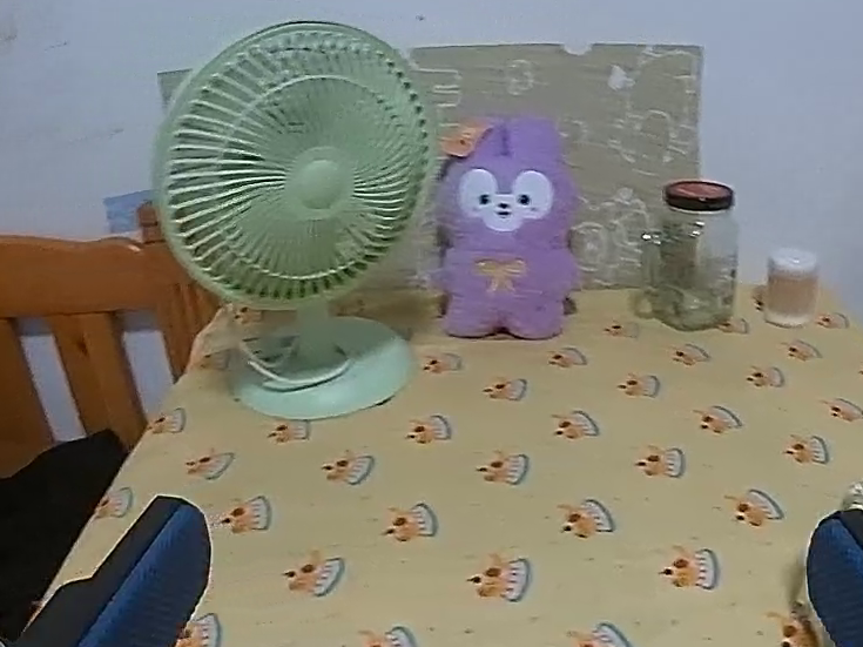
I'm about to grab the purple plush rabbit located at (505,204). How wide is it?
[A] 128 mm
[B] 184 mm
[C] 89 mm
[A] 128 mm
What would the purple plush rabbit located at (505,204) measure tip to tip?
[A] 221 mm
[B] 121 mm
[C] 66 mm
[A] 221 mm
